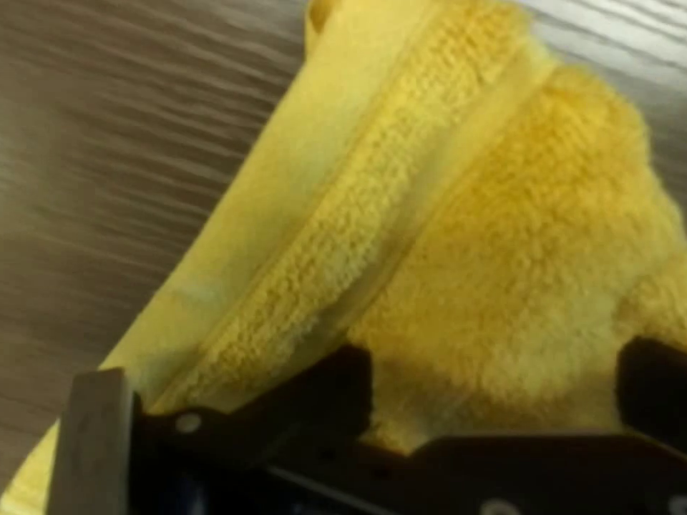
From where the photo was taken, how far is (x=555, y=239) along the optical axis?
0.396ft

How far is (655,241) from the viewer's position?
4.80 inches

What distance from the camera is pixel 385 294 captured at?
0.434 ft

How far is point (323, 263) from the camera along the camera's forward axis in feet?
0.408

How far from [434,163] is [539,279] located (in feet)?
0.123

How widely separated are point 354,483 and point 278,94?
8.3 cm

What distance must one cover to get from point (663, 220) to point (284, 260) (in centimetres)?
9.2

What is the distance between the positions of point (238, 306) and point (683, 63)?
119mm

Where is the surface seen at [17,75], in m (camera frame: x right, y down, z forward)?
(-0.071, -0.040, 0.120)

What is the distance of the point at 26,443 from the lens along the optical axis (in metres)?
0.143

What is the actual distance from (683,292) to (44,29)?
0.518ft

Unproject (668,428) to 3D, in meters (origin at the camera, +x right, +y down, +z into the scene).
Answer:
(0.075, 0.040, 0.117)

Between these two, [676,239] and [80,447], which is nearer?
[80,447]

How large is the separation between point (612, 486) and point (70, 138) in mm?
127

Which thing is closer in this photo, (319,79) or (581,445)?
(581,445)

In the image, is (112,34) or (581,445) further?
(112,34)

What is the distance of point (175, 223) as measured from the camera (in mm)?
127

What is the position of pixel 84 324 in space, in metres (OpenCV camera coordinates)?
(-0.063, 0.016, 0.133)

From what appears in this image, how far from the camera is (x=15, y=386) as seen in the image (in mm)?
136

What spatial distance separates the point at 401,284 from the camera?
132 mm

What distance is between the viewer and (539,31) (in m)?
0.116
